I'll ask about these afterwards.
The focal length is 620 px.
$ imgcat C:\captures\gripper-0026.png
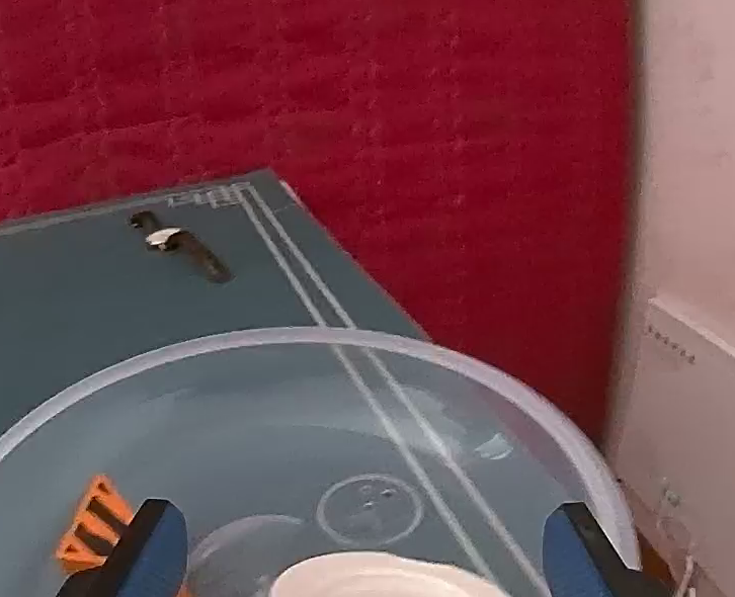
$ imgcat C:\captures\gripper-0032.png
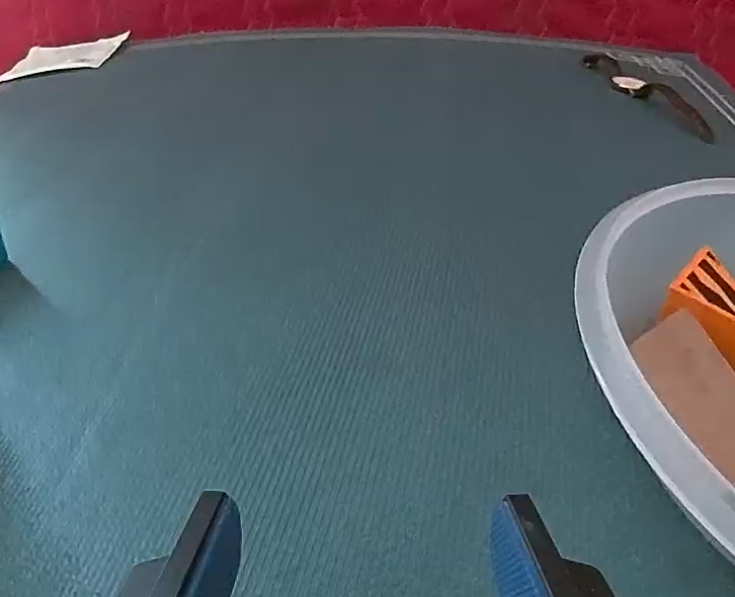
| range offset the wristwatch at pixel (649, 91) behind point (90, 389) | 9.4 inches. |
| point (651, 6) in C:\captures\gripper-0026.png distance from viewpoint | 28.2 inches. |
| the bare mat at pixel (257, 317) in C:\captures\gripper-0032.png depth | 9.0 inches. |
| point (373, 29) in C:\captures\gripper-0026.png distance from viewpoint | 25.4 inches. |
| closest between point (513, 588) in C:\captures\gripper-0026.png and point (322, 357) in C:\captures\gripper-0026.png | Point (513, 588) in C:\captures\gripper-0026.png. |
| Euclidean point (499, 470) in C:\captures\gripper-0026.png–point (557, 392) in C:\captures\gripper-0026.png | 28.8 inches. |
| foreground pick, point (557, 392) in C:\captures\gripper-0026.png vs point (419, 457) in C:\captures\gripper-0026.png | Point (419, 457) in C:\captures\gripper-0026.png. |
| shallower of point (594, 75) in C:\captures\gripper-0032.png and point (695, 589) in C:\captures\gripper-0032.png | Point (695, 589) in C:\captures\gripper-0032.png. |
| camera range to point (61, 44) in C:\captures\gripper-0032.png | 26.9 inches. |
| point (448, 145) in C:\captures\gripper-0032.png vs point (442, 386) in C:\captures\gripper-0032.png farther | Point (448, 145) in C:\captures\gripper-0032.png. |
